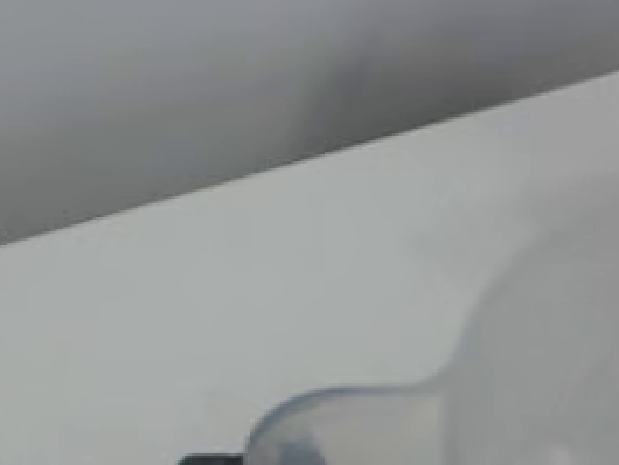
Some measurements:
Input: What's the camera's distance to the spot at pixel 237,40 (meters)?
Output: 0.526
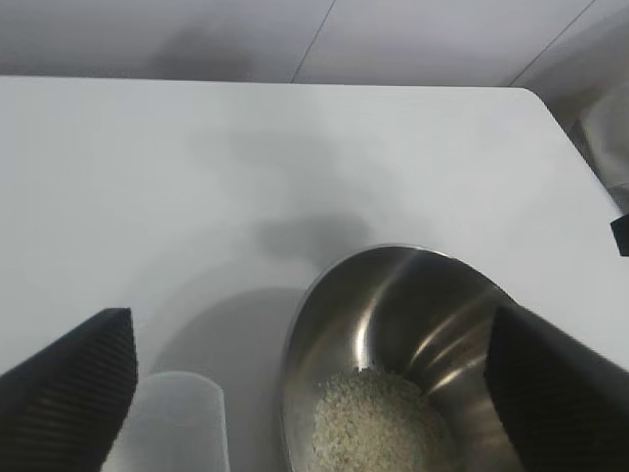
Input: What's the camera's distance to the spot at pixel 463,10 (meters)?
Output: 0.702
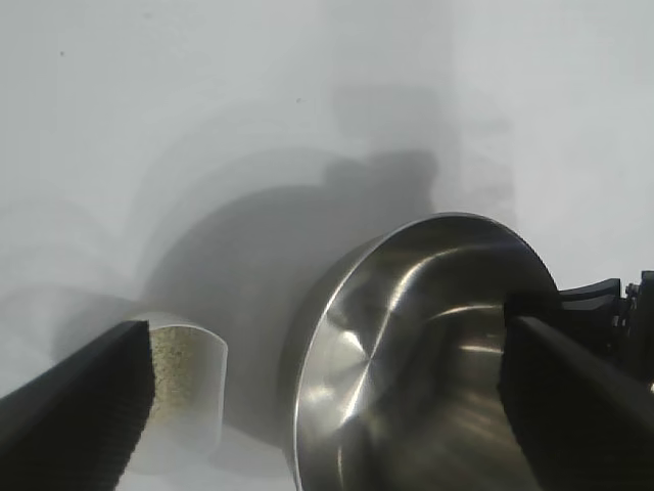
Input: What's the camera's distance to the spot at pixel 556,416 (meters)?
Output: 0.094
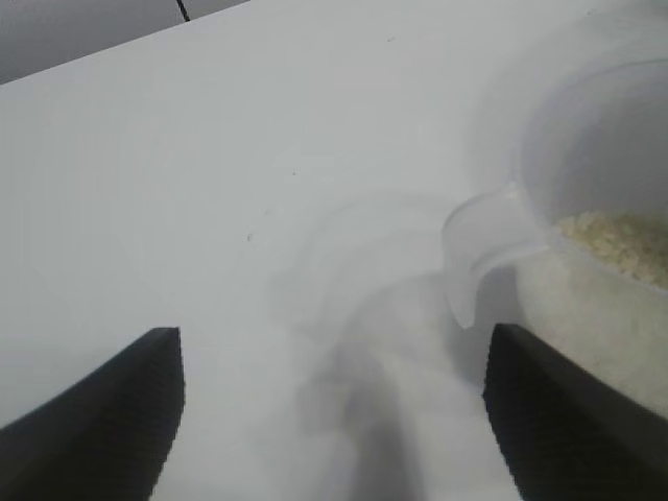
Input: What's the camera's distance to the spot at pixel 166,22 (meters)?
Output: 0.467
